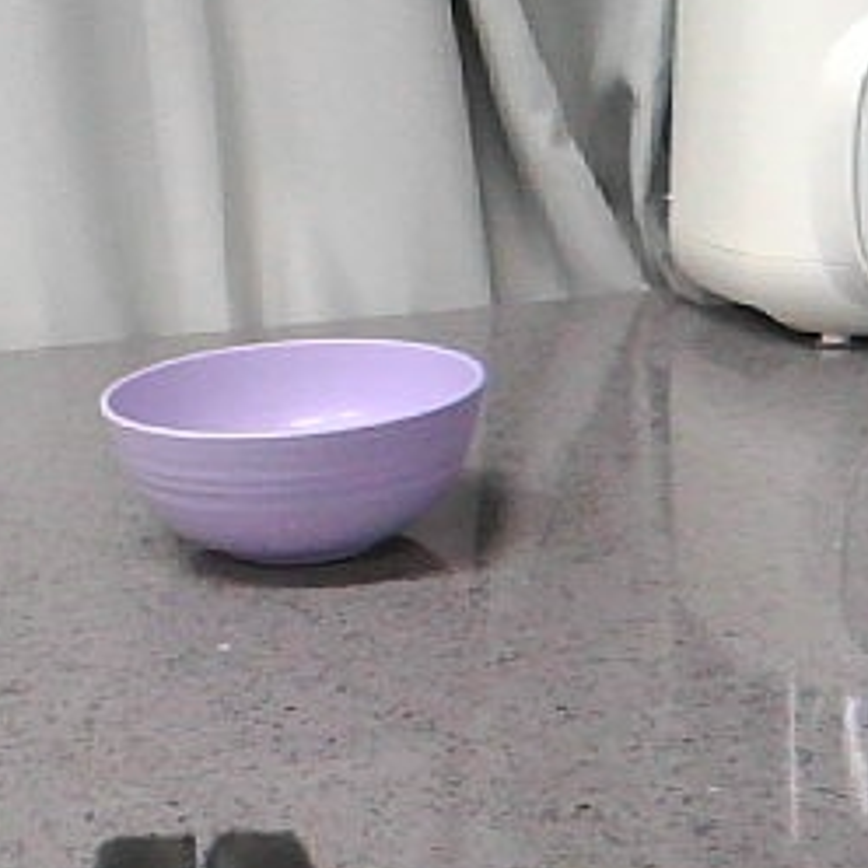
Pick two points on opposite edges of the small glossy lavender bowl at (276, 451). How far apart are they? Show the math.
Actual size ≈ 11.7 cm
Edge pixels: (117, 451), (467, 451)
Apparent size = 467 - 117 = 350 px
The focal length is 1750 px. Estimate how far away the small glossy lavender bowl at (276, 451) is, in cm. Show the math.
Distance = focal length × actual size / apparent size = 1750 × 11.7 / 350 = 58.5 cm
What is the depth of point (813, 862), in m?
0.397
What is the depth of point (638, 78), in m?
0.986
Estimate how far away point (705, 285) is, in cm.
90.3
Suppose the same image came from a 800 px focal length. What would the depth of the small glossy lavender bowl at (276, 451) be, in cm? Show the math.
Distance = focal length × actual size / apparent size = 800 × 11.7 / 350 = 26.7 cm
